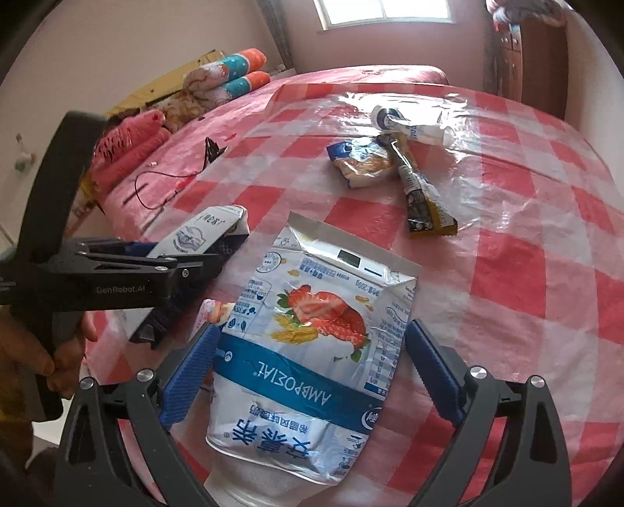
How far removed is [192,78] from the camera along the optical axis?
4.475 ft

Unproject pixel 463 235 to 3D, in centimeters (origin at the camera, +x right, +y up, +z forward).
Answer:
(10.2, 1.5, 14.1)

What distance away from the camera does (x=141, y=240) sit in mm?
262

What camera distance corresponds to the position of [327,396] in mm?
87

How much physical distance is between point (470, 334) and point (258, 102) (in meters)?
1.322

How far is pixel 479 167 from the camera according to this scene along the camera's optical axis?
17.6 cm

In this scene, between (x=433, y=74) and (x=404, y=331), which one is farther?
(x=433, y=74)

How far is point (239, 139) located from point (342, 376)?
0.394m

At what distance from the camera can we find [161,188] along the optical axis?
67.0cm

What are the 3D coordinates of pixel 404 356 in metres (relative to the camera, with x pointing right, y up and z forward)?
(0.046, -0.050, 0.109)

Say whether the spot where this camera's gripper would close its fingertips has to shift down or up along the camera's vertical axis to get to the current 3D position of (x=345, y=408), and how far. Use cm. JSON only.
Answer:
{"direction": "down", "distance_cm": 2.6}

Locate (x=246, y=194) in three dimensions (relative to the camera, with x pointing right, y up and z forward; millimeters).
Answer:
(-72, 67, 242)

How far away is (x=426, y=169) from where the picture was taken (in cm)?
19.1

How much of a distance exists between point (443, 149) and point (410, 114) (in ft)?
0.364

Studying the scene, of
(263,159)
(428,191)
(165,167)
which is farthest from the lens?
(165,167)

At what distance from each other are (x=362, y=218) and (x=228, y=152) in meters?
0.274

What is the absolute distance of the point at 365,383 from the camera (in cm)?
9.3

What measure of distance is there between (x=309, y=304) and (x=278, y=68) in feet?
9.760

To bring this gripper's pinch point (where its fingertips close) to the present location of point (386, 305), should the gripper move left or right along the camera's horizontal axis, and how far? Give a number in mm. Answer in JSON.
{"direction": "right", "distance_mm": 35}

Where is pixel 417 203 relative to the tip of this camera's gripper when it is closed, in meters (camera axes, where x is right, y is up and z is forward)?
(0.068, 0.073, 0.019)

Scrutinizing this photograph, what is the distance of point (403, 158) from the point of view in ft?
0.582

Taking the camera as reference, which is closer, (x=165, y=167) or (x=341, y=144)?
(x=341, y=144)

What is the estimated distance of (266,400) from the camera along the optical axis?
0.275 feet

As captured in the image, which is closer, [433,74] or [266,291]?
[266,291]

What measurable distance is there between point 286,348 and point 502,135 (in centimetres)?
32.7

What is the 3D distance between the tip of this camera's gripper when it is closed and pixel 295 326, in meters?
0.029

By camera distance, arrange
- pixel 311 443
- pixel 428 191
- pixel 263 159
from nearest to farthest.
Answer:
pixel 311 443
pixel 428 191
pixel 263 159
